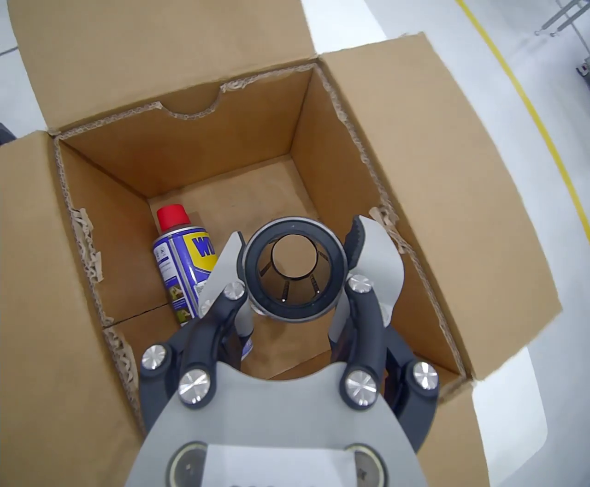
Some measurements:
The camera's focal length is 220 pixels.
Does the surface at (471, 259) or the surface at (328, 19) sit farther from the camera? The surface at (328, 19)
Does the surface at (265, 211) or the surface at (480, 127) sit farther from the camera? The surface at (265, 211)
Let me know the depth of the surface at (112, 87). 15.6 cm
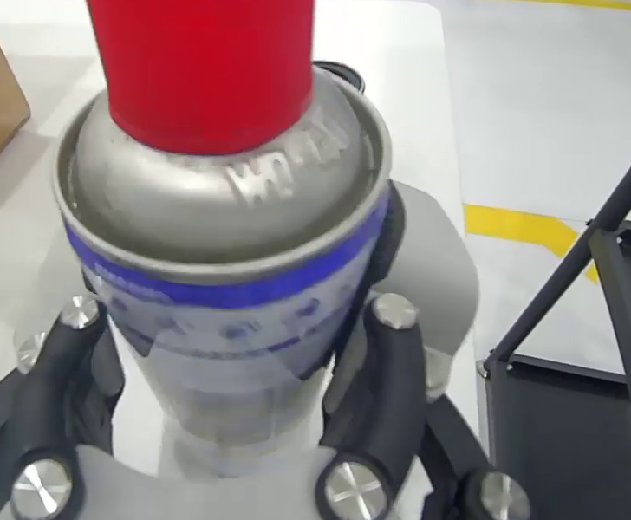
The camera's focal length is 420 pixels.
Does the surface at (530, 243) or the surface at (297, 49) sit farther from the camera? The surface at (530, 243)
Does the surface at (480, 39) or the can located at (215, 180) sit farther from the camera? The surface at (480, 39)
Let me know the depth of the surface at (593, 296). 105.7 cm
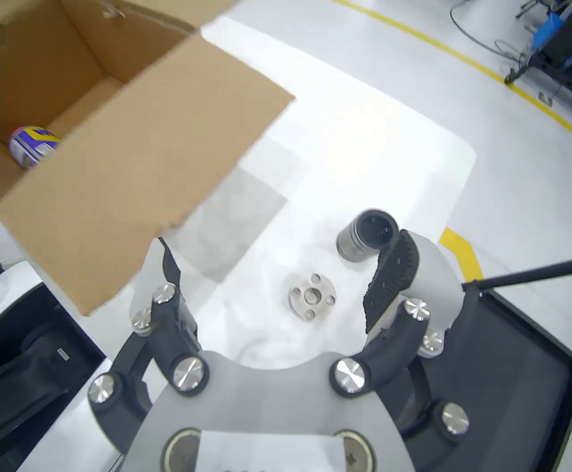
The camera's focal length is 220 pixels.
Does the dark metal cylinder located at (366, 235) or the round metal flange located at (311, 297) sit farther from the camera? The round metal flange
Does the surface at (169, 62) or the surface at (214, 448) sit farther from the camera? The surface at (169, 62)
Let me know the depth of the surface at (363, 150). 34.7 cm
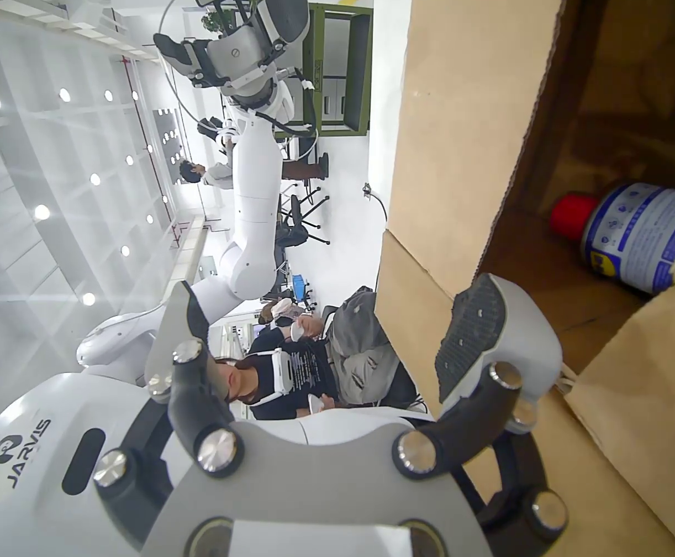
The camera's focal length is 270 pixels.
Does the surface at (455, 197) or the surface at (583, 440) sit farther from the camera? The surface at (455, 197)
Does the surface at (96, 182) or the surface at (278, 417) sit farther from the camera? The surface at (96, 182)
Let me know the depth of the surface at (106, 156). 433.0 cm
